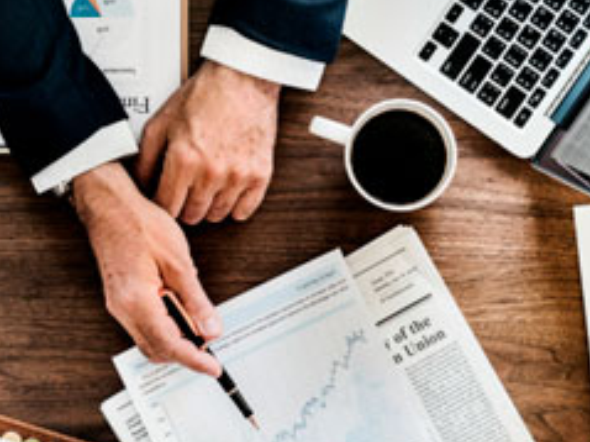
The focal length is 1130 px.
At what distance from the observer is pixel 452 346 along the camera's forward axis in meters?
1.29

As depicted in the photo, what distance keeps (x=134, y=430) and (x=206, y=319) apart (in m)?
0.16

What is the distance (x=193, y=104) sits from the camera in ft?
4.05

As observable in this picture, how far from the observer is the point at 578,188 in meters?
1.29

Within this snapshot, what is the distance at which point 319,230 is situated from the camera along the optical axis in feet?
4.22

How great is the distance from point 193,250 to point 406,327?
0.25 m

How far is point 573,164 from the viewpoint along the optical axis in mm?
1270

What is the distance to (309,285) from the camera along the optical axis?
127 centimetres

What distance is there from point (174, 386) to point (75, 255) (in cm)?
18

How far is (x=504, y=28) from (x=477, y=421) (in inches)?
17.2

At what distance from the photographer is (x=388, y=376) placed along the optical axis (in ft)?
4.16

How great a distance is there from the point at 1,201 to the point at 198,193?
229 mm

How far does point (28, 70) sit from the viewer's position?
1158 mm

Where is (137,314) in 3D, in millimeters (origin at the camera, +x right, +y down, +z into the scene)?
(-169, 100, 1198)

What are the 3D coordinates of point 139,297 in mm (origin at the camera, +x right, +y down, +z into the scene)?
(-166, 81, 1192)

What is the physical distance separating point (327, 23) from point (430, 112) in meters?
0.15

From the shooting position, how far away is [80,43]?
1235mm

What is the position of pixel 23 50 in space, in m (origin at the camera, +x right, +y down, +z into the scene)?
(-0.28, -0.18, 1.15)
